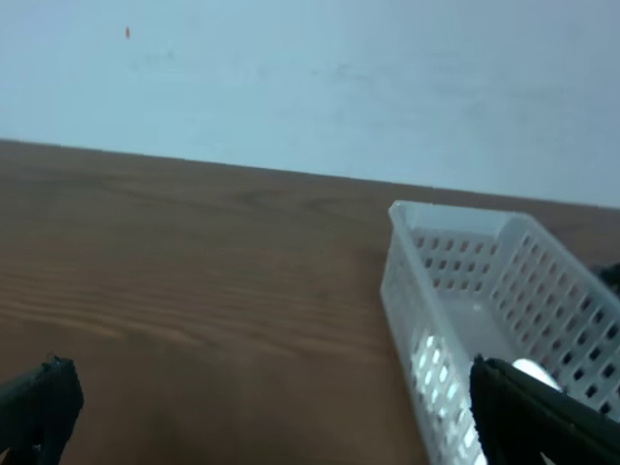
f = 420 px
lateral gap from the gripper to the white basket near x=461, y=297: 18.3 centimeters right
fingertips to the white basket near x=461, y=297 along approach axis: 26.1 centimeters
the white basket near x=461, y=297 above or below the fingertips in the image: above
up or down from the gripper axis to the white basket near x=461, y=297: down
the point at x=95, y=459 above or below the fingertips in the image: below
